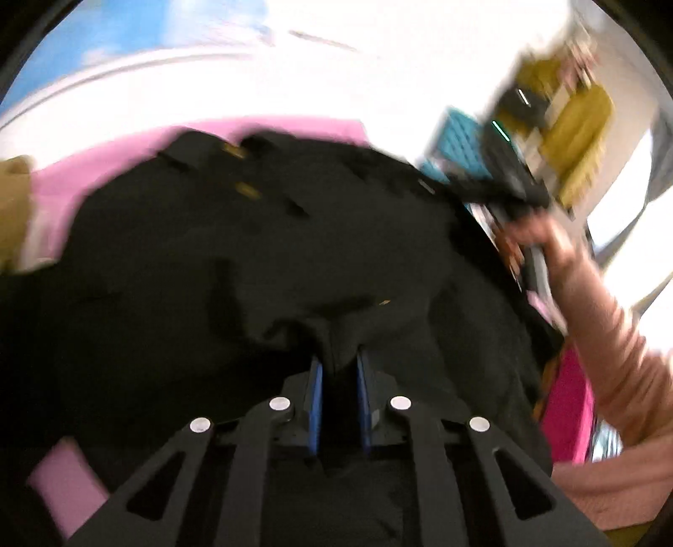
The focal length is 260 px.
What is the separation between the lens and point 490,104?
0.740 metres

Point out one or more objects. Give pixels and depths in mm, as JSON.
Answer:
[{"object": "black jacket", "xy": [253, 253], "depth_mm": 156}]

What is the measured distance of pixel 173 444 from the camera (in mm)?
53

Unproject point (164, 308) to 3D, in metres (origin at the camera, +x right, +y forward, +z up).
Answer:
(-0.097, 0.123, -0.011)

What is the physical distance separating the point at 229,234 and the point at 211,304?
0.053 meters

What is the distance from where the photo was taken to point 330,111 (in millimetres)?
412

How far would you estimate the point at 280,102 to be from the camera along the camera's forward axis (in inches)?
13.26

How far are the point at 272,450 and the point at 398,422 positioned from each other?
3.9cm

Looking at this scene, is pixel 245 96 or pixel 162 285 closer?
pixel 162 285

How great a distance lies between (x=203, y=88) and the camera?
0.239 meters

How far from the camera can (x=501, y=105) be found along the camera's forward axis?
29.12 inches

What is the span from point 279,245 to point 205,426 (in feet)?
0.402

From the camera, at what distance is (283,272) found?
0.151 metres

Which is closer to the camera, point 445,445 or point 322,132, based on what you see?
point 445,445

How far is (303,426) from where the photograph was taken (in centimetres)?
7.0

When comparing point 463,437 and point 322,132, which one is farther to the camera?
point 322,132

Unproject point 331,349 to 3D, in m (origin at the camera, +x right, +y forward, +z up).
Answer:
(-0.002, 0.111, -0.027)

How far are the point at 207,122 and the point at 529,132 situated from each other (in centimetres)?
117.6
